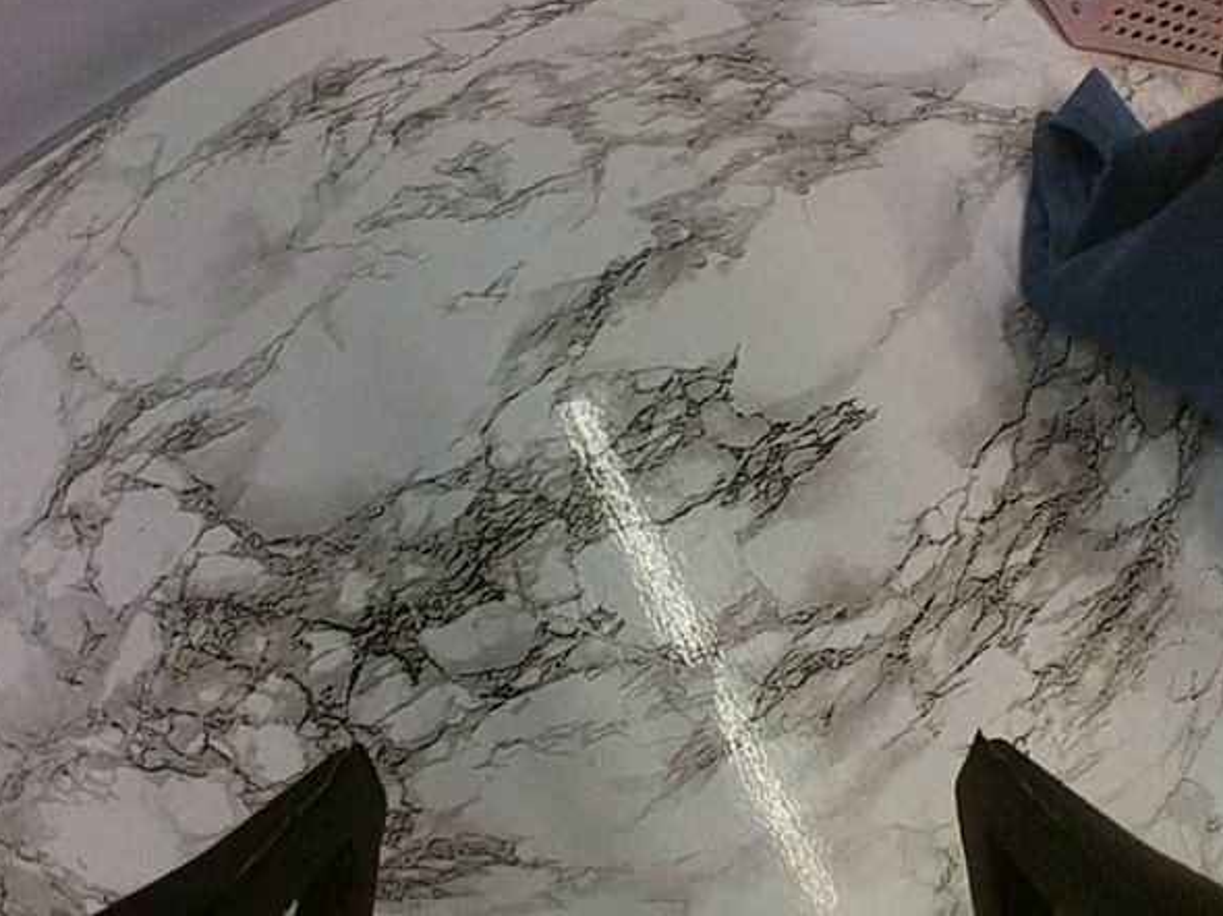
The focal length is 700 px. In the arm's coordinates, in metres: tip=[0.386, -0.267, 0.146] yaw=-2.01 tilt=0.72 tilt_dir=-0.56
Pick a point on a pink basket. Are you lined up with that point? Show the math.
Pink basket: at (1114, 3)
Spot straight below the gripper: (631, 705)
Error right in the picture ≈ 0.274 m
Error up in the picture ≈ 0.341 m
Picture right, in the arm's axes = (cos(yaw), sin(yaw)) = (cos(-2.01), sin(-2.01)) = (-0.425, -0.905)
Picture up, in the arm's axes = (-sin(yaw), cos(yaw)) = (0.905, -0.425)
Move = error right × picture right + error up × picture up = 0.274 × (-0.425, -0.905) + 0.341 × (0.905, -0.425) = (0.192, -0.393) m
New position = tip + move = (0.386, -0.267) + (0.192, -0.393) = (0.578, -0.660) m
Distance to move = √(0.192² + (-0.393)²) = 0.437 m
Lined up (within 0.02 m)? 0.437 ≥ 0.02, so no
